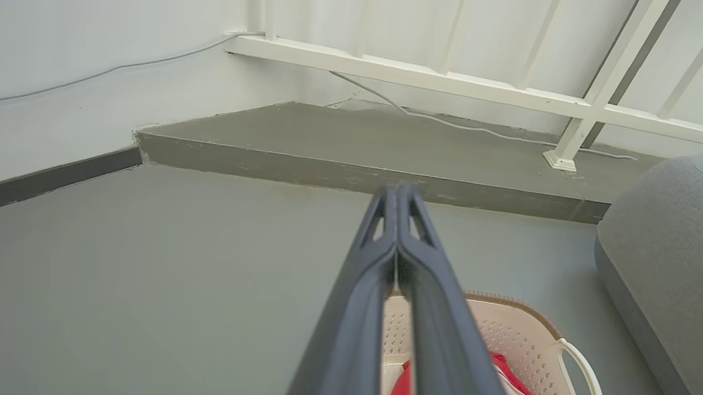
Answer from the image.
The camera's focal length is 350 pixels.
closer to camera: the basket @ (534, 345) or pixel (342, 31)? Reply in plain English.
In the comparison between the basket @ (534, 345) and pixel (342, 31), the closer to the camera is the basket @ (534, 345).
closer to camera: pixel (199, 271) or pixel (534, 132)? Reply in plain English.
In the comparison between pixel (199, 271) and pixel (534, 132), the closer to the camera is pixel (199, 271).
closer to camera: pixel (461, 155) or pixel (626, 151)? Reply in plain English.
In the comparison between pixel (461, 155) and pixel (626, 151), the closer to the camera is pixel (461, 155).
